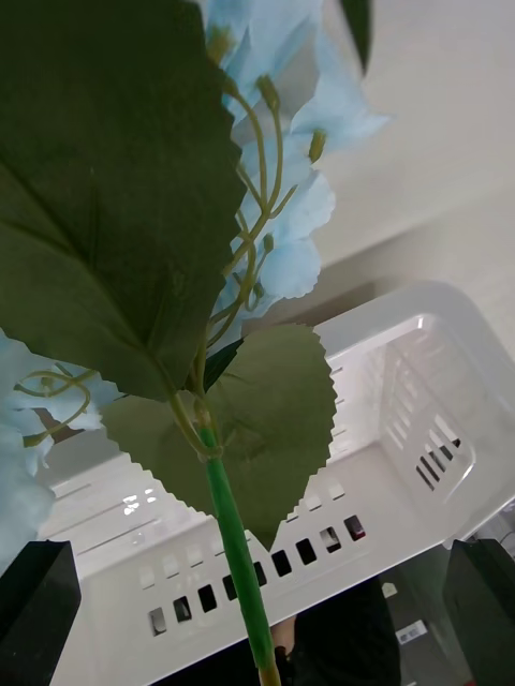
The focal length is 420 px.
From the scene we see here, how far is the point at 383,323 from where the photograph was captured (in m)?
0.199

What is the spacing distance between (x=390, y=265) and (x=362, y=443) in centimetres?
23.0

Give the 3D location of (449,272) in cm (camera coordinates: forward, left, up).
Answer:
(25.3, -11.9, 4.3)

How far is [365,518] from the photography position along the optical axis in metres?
0.394

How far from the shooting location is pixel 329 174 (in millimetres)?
166

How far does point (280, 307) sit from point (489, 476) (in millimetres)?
155

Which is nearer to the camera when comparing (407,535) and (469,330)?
(469,330)

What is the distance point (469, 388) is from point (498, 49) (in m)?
0.144

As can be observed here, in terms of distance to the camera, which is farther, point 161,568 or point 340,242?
point 161,568

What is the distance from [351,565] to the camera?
1.241 feet

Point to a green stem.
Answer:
(230, 536)

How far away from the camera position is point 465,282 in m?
0.268

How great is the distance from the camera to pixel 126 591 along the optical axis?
0.394 m

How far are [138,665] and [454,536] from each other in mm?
294

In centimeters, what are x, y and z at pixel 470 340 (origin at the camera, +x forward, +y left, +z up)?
(20.0, -10.4, 0.2)

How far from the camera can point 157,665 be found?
0.366 meters

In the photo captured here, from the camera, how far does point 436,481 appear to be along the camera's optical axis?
0.326 metres

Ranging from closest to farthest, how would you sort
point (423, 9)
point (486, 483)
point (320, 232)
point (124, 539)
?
point (423, 9)
point (320, 232)
point (486, 483)
point (124, 539)
